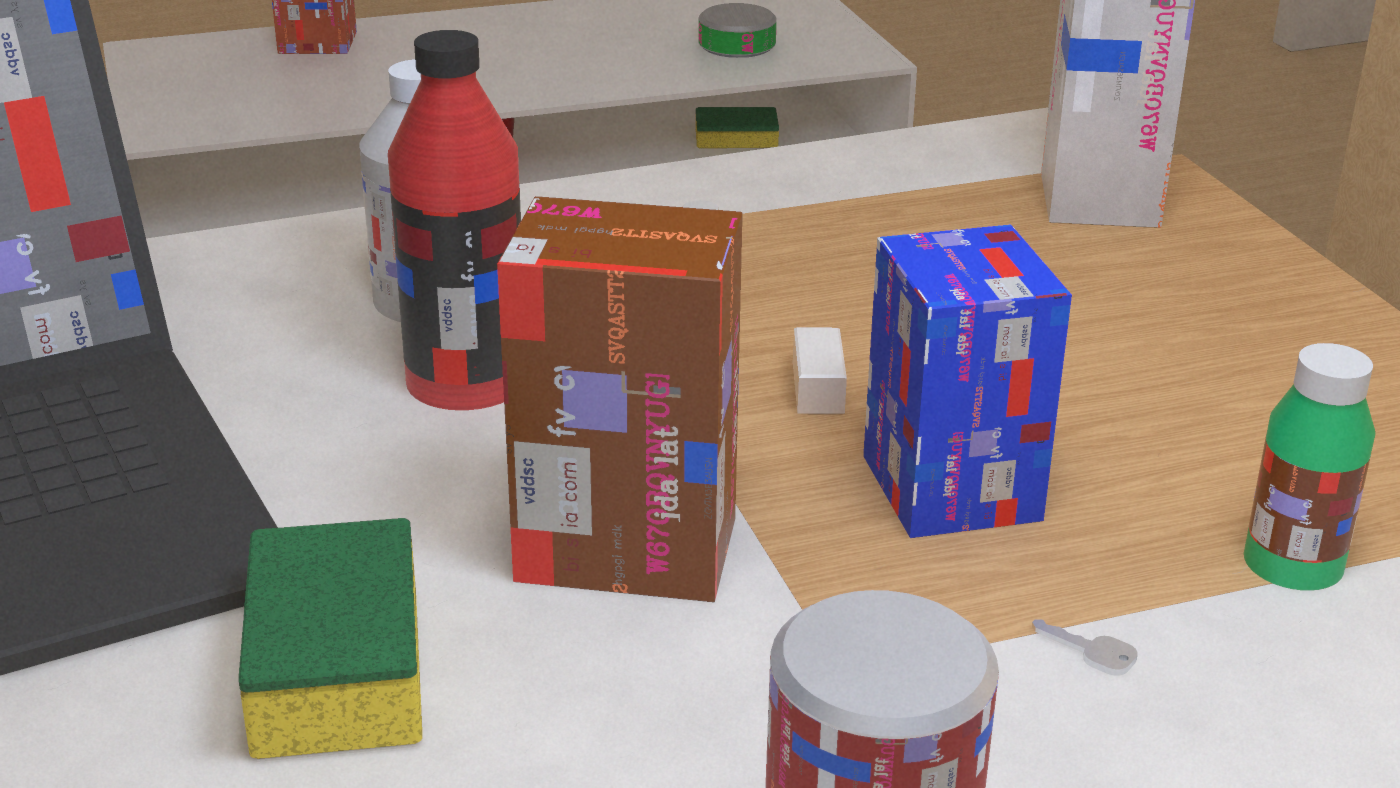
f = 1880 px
the bottle seen at 1313,471 vs pixel 1307,33 closest - The bottle seen at 1313,471
the sponge seen at 330,639 vs pixel 1099,108 closest - The sponge seen at 330,639
the box seen at 621,395 vs pixel 330,100 closest - The box seen at 621,395
pixel 26,183 vs the key seen at 1094,650 closest - The key seen at 1094,650
dist the key seen at 1094,650 to the box seen at 621,395 - 8.8 in
farther from camera (pixel 322,511 vs pixel 324,626) - Pixel 322,511
Distance (the sponge seen at 330,639, the bottle seen at 1313,471) - 16.2 in
